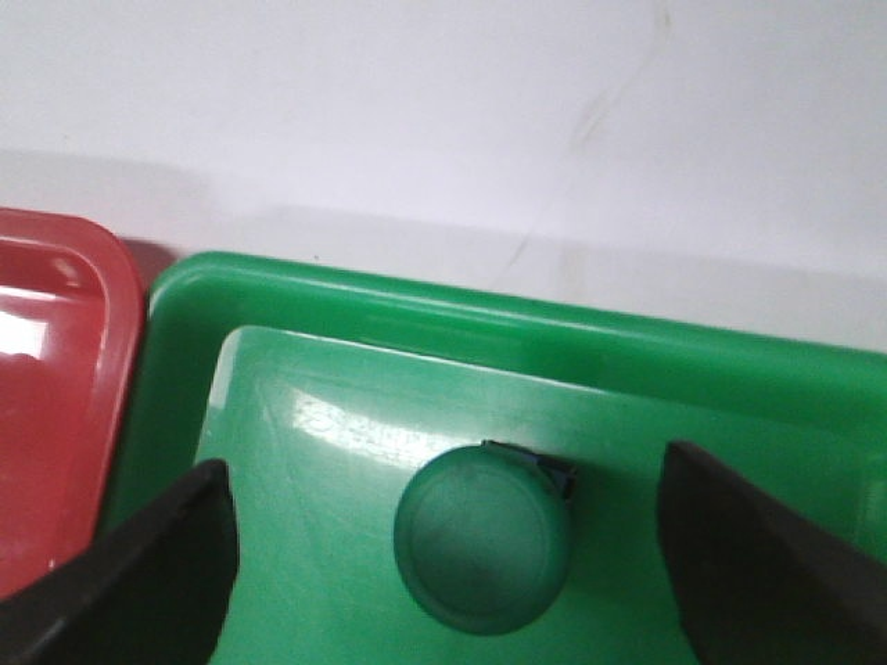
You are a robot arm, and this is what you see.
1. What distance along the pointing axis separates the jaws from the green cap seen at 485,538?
2.1 cm or so.
